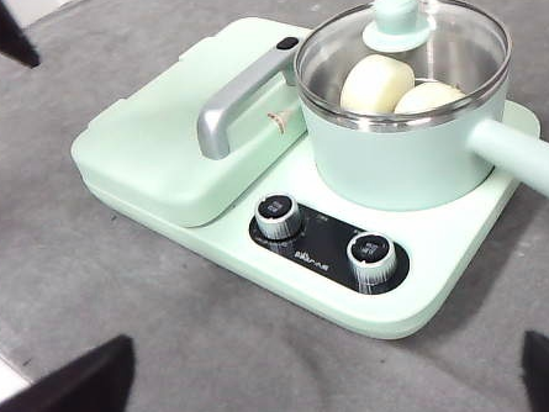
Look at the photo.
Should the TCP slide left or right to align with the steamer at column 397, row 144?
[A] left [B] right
[B]
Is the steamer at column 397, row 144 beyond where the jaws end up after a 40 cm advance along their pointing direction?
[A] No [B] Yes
[A]
